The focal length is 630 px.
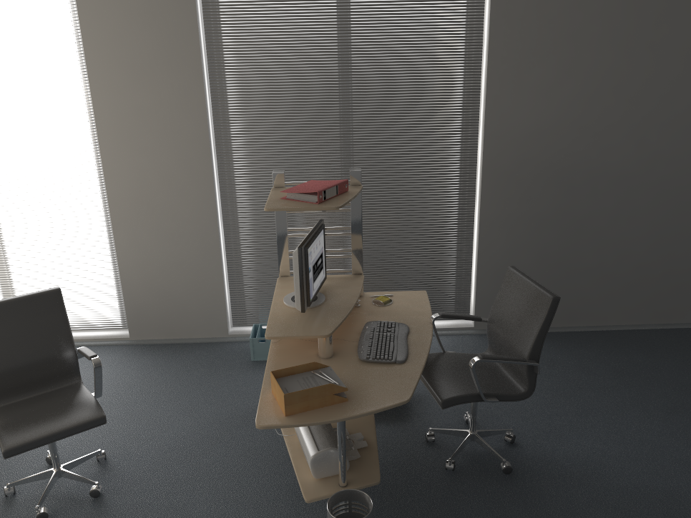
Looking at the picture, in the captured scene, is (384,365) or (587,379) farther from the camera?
(587,379)

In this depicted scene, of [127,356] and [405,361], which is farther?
[127,356]

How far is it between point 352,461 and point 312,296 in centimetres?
91

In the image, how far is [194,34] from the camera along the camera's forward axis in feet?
14.3

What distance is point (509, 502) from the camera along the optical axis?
3.35m

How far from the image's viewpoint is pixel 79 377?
3666mm

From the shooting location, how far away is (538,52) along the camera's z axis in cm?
444

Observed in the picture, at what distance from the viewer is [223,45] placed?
4451 mm

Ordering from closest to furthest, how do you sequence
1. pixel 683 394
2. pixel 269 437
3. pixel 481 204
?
1. pixel 269 437
2. pixel 683 394
3. pixel 481 204

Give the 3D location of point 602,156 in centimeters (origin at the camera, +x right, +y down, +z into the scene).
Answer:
(191, -76, 470)

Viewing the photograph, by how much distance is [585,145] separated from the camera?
467 cm

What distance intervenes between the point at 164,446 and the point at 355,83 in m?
2.76

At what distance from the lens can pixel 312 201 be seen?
351 centimetres

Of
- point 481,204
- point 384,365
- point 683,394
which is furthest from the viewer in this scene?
point 481,204

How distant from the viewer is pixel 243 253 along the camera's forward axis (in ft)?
16.4

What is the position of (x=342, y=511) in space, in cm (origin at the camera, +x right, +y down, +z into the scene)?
(-2, 126, 315)

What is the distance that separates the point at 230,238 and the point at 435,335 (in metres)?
1.96

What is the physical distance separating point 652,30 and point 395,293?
2.57 metres

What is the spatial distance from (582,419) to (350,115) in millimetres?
2617

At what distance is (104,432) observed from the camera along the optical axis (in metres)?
4.04

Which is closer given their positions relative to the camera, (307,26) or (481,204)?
(307,26)

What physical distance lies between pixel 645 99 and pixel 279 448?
3519mm

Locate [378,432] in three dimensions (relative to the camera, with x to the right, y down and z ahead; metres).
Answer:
(0.20, 1.09, 3.96)
